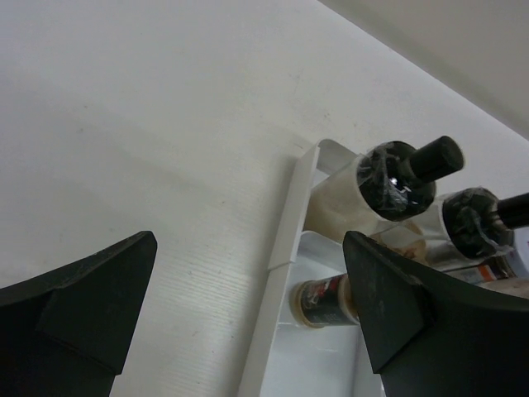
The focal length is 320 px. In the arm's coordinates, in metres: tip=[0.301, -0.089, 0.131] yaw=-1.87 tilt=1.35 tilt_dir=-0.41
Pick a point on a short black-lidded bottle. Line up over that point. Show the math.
Short black-lidded bottle: at (384, 188)
Going straight down, the gripper lands at: (184, 286)
Error right in the image ~ 0.105 m
Error up in the image ~ 0.053 m
Image right, in the arm's axes = (cos(yaw), sin(yaw)) = (cos(-1.87), sin(-1.87)) = (-0.295, -0.956)
Image up, in the arm's axes = (-sin(yaw), cos(yaw)) = (0.956, -0.295)
Move = error right * image right + error up * image up = 0.105 * (-0.295, -0.956) + 0.053 * (0.956, -0.295) = (0.020, -0.116) m
Target = tip + move = (0.301, -0.089) + (0.020, -0.116) = (0.321, -0.205) m
Distance to move = sqrt(0.020**2 + (-0.116)**2) = 0.118 m
Lined up to begin with (within 0.02 m)? 0.118 >= 0.02, so no
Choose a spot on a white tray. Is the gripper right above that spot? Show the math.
White tray: at (294, 360)
Going straight down, the gripper lands at: (184, 286)
Error right in the image ~ 0.094 m
Error up in the image ~ -0.053 m
Image right, in the arm's axes = (cos(yaw), sin(yaw)) = (cos(-1.87), sin(-1.87)) = (-0.295, -0.956)
Image up, in the arm's axes = (-sin(yaw), cos(yaw)) = (0.956, -0.295)
Move = error right * image right + error up * image up = 0.094 * (-0.295, -0.956) + (-0.053) * (0.956, -0.295) = (-0.078, -0.074) m
Target = tip + move = (0.301, -0.089) + (-0.078, -0.074) = (0.223, -0.163) m
Distance to move = sqrt((-0.078)**2 + (-0.074)**2) = 0.108 m
Lined up (within 0.02 m)? 0.108 >= 0.02, so no
